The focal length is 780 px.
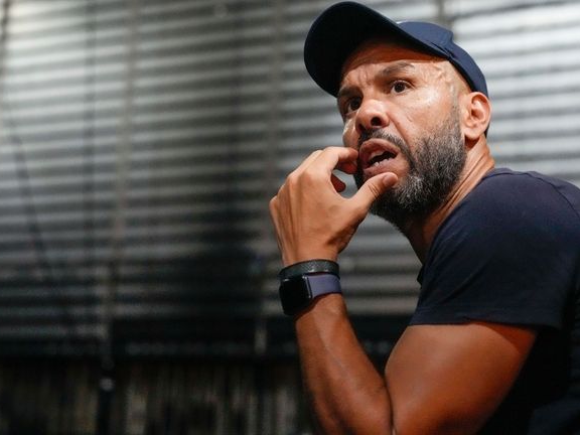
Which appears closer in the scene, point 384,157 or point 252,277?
point 384,157

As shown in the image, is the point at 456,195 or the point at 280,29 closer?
the point at 456,195

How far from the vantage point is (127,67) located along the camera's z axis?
3704 millimetres

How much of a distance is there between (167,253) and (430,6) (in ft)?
5.08

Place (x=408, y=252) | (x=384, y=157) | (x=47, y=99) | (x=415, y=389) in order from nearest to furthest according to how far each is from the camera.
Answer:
(x=415, y=389)
(x=384, y=157)
(x=408, y=252)
(x=47, y=99)

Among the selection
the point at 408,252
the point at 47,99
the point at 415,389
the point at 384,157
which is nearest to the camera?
the point at 415,389

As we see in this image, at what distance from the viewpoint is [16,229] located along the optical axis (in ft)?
12.3

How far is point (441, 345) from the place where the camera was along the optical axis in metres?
1.19

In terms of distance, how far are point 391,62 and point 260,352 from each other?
6.05 ft

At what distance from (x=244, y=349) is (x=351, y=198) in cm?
185

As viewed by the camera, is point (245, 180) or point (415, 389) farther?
point (245, 180)

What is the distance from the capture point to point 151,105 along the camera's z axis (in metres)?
3.63

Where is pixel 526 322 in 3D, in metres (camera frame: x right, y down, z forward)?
(0.36, 0.16, 1.16)

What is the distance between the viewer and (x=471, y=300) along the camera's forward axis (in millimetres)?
1197

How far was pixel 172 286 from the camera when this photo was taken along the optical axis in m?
3.44

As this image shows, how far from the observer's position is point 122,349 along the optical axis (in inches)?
134

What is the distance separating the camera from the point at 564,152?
2.89 m

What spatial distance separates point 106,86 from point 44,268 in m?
0.89

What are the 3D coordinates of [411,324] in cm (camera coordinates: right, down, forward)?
(20, 17, 127)

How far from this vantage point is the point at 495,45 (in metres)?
3.09

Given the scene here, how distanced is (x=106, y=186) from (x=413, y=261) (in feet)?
4.81

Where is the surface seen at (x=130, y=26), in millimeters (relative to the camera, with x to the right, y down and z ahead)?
(-754, -903, 3749)

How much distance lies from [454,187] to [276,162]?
1.84 metres
